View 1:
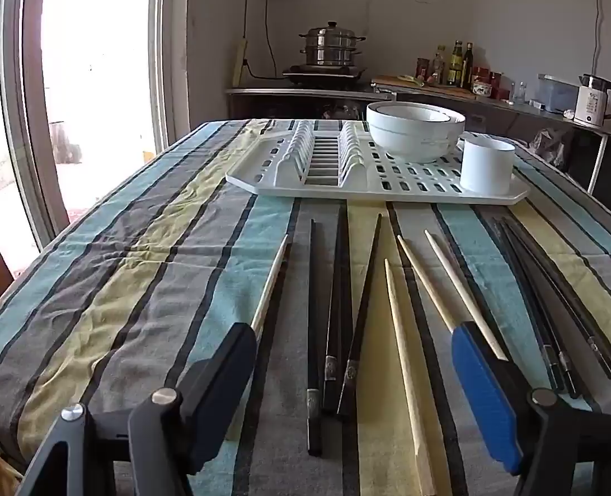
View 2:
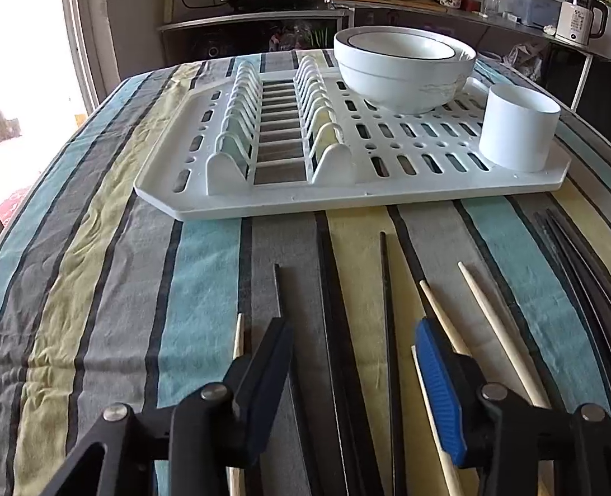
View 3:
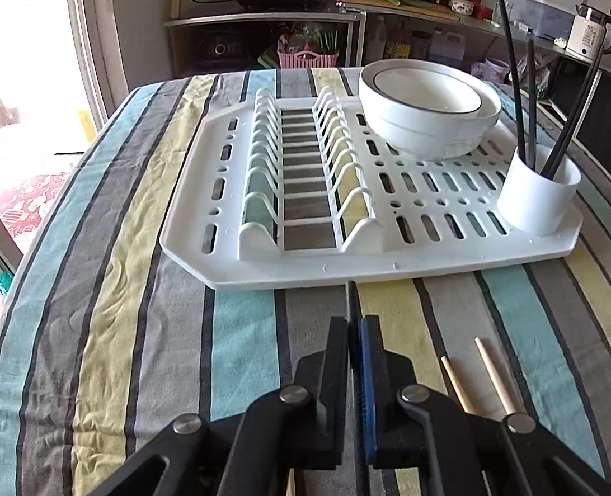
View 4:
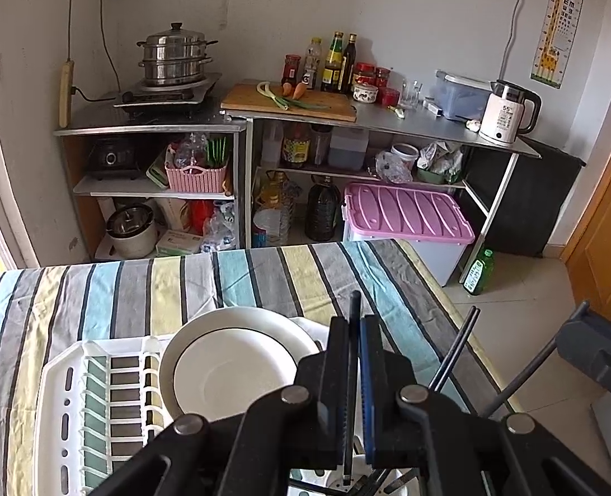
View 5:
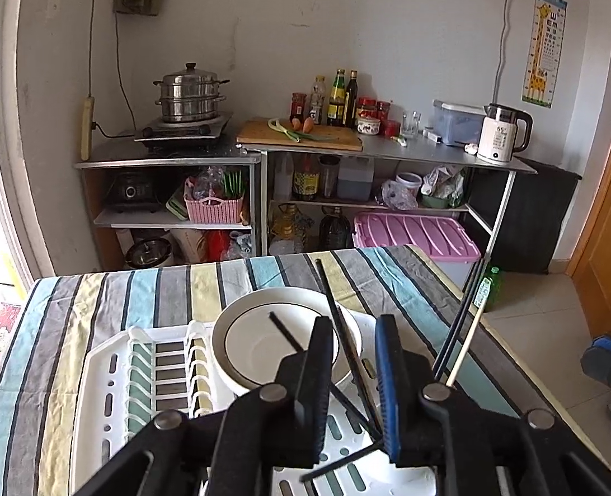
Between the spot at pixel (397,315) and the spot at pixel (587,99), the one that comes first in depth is the spot at pixel (397,315).
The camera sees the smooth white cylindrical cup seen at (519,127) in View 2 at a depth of 22.8cm.
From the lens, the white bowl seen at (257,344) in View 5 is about 36.3cm away.
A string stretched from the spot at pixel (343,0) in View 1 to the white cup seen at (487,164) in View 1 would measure 164.5cm.
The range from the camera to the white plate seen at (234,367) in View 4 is 32.2cm.
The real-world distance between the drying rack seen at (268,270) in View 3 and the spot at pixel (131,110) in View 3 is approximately 40.3cm.
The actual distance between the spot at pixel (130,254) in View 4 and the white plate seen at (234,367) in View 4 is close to 121.6cm.
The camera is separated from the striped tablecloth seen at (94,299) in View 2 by 19.6cm.
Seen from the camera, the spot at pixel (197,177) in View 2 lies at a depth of 26.0cm.
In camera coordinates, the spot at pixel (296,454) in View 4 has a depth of 6.9cm.
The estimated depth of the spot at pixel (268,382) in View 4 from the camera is 31.4cm.
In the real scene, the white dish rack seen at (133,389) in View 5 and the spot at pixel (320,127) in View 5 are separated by 125.6cm, point to point.
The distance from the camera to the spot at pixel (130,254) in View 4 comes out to 133.0cm.
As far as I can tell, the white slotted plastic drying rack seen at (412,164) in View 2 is 26.9cm from the camera.
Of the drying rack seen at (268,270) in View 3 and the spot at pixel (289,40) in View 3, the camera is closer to the drying rack seen at (268,270) in View 3.
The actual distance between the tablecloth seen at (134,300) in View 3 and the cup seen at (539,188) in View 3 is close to 33.7cm.
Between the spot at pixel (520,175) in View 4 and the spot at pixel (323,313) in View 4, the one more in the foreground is the spot at pixel (323,313) in View 4.
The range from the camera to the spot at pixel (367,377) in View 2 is 15.7cm.
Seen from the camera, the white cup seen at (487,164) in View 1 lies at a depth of 36.4cm.
